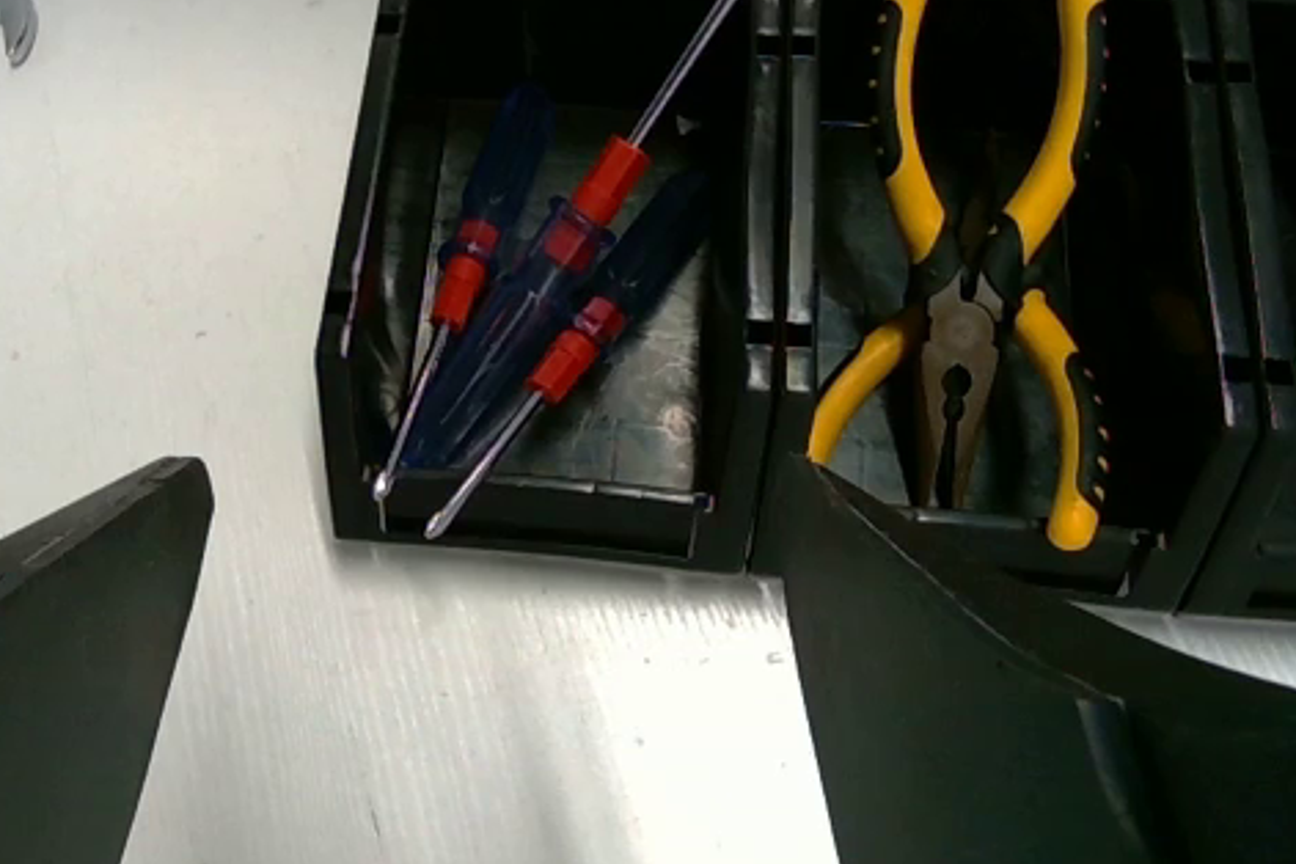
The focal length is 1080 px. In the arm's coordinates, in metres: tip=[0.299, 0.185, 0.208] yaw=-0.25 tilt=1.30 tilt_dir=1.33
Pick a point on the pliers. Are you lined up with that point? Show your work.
Pliers: pixel (964, 309)
Where the gripper would land if lowered vertically: (527, 677)
Error right in the image ≈ 0.130 m
Error up in the image ≈ 0.099 m
Image right, in the arm's axes = (cos(yaw), sin(yaw)) = (cos(-0.25), sin(-0.25)) = (0.969, -0.247)
Image up, in the arm's axes = (-sin(yaw), cos(yaw)) = (0.247, 0.969)
Move = error right * image right + error up * image up = 0.130 * (0.969, -0.247) + 0.099 * (0.247, 0.969) = (0.150, 0.064) m
Target = tip + move = (0.299, 0.185) + (0.150, 0.064) = (0.449, 0.249) m
Length of the move = sqrt(0.150^2 + 0.064^2) = 0.163 m
Lined up (within 0.02 m)? 0.163 >= 0.02, so no
